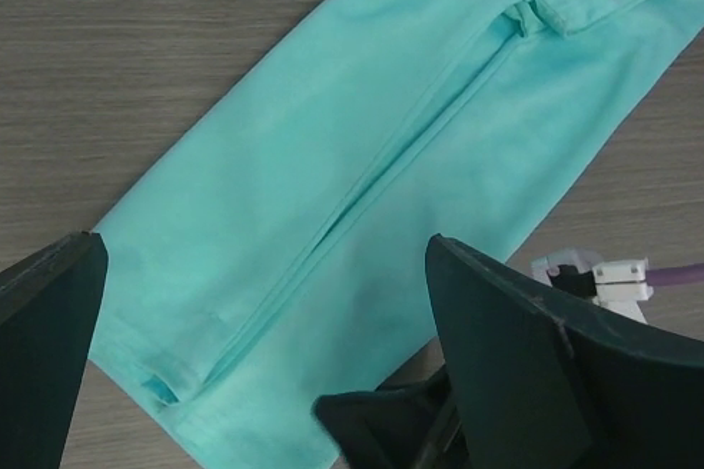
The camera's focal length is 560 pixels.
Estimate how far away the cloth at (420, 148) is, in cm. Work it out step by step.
Real size ~ 22.2 cm
Edges: (290, 34), (524, 239)
Apparent size = sqrt((524 - 290)**2 + (239 - 34)**2) = 311 px
Distance from the camera = focal length * real size / apparent size = 560 * 22.2 / 311 = 40.0 cm
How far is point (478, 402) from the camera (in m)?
0.113
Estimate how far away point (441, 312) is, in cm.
13.6
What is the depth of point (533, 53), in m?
0.417
